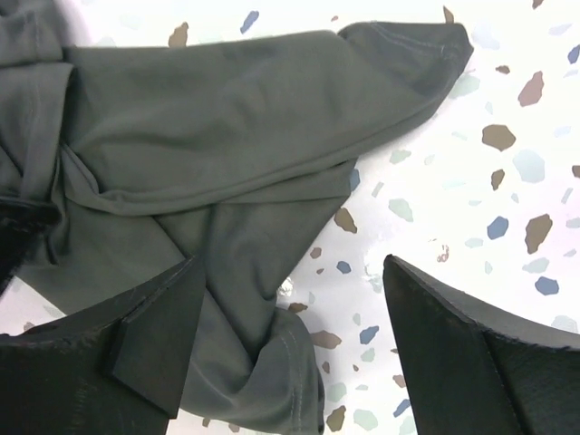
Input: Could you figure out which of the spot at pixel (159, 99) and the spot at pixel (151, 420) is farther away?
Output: That's the spot at pixel (159, 99).
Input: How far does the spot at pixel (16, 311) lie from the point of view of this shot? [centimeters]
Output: Approximately 24.9 centimeters.
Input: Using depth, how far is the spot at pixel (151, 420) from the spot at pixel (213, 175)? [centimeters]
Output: ~16.3 centimeters
